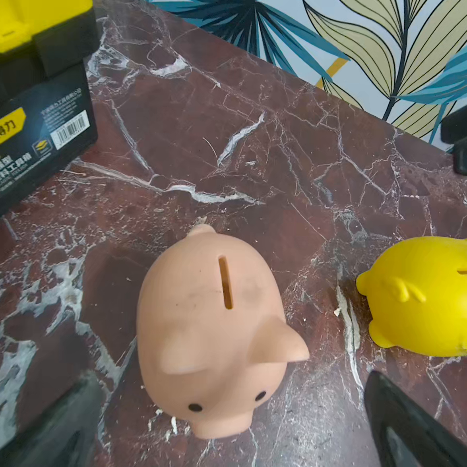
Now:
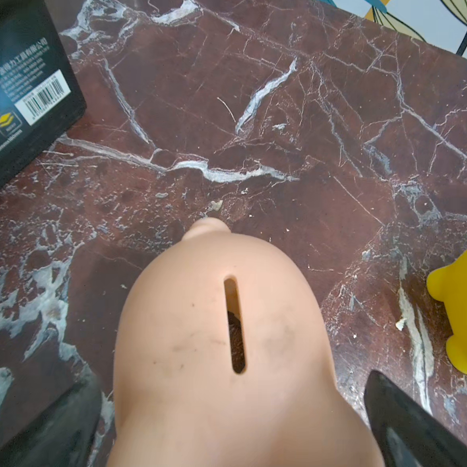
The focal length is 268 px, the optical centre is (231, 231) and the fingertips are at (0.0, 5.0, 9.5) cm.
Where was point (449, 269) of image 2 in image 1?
[370, 271]
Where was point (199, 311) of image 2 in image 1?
[204, 274]
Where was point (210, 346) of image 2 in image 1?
[212, 293]
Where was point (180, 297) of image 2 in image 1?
[191, 267]
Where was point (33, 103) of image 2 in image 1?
[63, 133]
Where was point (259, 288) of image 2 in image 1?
[240, 263]
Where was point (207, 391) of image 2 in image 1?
[211, 318]
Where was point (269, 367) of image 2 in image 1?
[246, 307]
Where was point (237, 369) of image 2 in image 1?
[227, 307]
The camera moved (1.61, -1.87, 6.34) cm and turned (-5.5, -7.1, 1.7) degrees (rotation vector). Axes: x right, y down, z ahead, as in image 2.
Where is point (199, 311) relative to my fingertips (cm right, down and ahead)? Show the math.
Same point in image 1: (204, 274)
Lens distortion: small
Without the rotation = (204, 274) rotated by (5.5, 7.1, -1.7) degrees = (238, 248)
Shift in y = 248 − 311 = -63 px
Pixels from centre = 248 − 231 = 17 px
Depth = (focal length × move down − pixels from centre × move ahead) / shift = (268 × (-1.87) − 17 × 6.34) / (-63) = (-501.16 − 107.78) / (-63) = -608.94 / (-63) = 9.7 cm
Right of the camera ≈ -1.2 cm
Down from the camera ≈ 2.7 cm
Offset = (right, down, depth) − fingertips = (-1.2, 2.7, 9.7) − (0.0, 5.0, 9.5) = (-1.2, -2.3, 0.2) cm
Between the fingers? no
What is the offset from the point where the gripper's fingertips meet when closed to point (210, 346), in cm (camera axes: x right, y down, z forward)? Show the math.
Same point in image 1: (212, 293)
Lens distortion: small
Without the rotation = (212, 293) rotated by (5.5, 7.1, -1.7) degrees = (247, 266)
Shift in y = 266 − 346 = -80 px
Pixels from centre = 266 − 231 = 35 px
Depth = (focal length × move down − pixels from centre × move ahead) / shift = (268 × (-1.87) − 35 × 6.34) / (-80) = (-501.16 − 221.9) / (-80) = -723.06 / (-80) = 9.0 cm
Right of the camera ≈ -0.7 cm
Down from the camera ≈ 3.6 cm
Offset = (right, down, depth) − fingertips = (-0.7, 3.6, 9.0) − (0.0, 5.0, 9.5) = (-0.7, -1.4, -0.5) cm
Between the fingers? maybe
